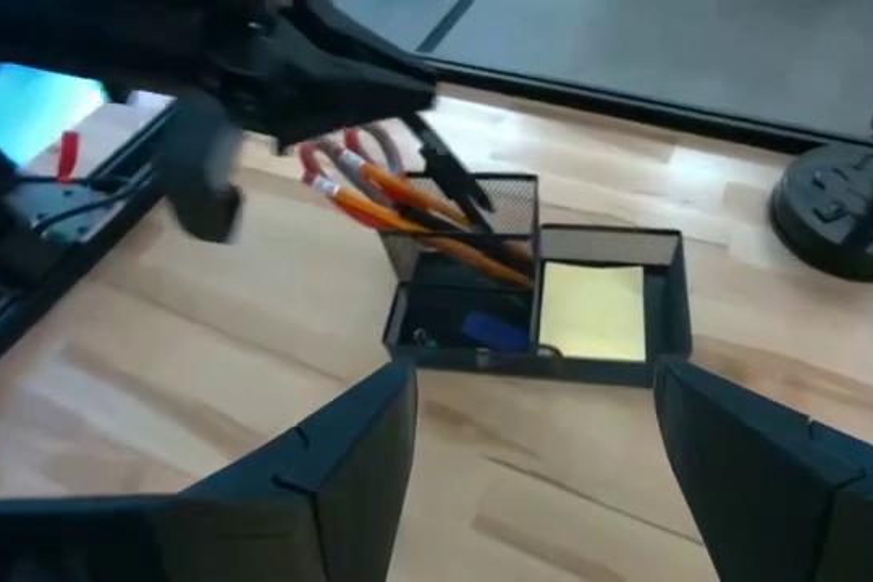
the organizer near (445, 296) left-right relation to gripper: left
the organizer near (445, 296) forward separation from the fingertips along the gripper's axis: 30.1cm
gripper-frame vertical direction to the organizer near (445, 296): down
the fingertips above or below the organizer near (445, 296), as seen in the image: below
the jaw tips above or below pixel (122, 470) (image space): above
